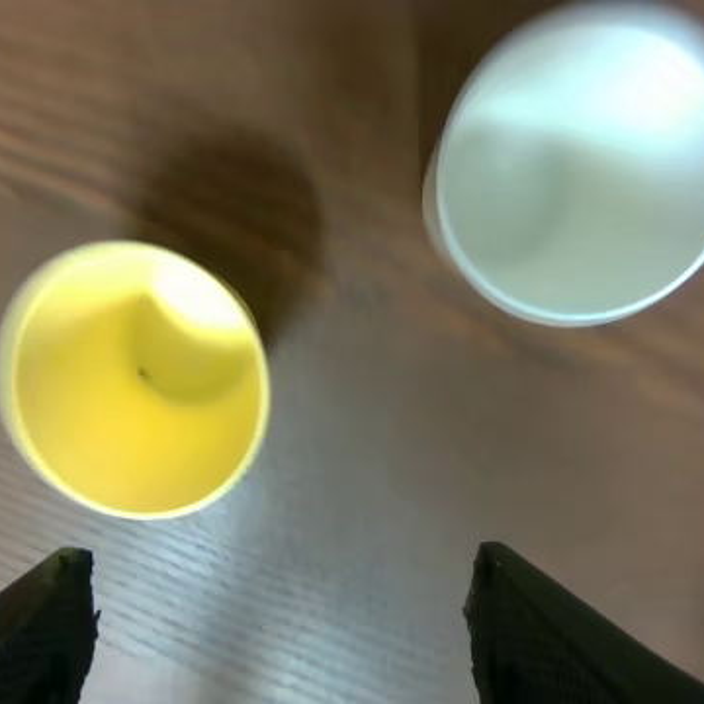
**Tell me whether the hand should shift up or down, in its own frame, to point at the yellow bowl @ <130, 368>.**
down

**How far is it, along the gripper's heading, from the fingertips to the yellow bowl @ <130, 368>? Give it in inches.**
6.1

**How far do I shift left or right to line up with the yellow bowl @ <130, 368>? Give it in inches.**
left by 2.1

